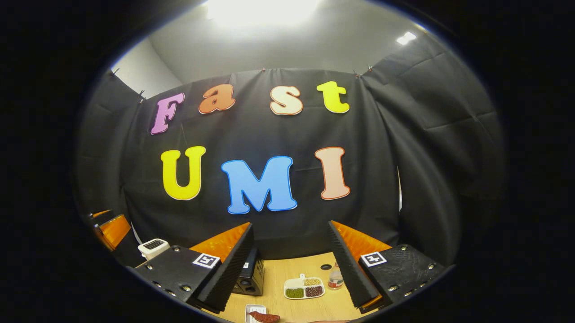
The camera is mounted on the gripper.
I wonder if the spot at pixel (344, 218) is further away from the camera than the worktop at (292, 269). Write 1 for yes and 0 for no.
1
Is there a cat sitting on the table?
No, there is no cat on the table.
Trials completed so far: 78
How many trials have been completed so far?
78 trials
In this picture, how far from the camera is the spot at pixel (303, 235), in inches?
~24.7 inches
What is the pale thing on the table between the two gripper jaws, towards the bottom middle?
It's a tray split into sections, each holding small bits of a different colour.
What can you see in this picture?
I can see colourful letters on a black curtain, a gripper's two jaws, and a table with a sectioned tray and a few other items.
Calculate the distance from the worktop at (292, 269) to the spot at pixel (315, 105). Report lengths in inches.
~37.8 inches
